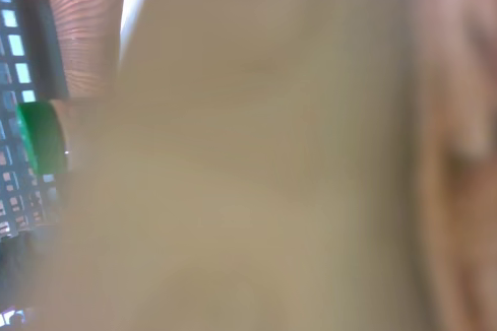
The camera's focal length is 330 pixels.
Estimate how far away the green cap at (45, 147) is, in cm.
27.6
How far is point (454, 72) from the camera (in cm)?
9.9
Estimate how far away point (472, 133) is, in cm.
9.9
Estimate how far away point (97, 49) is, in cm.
34.0
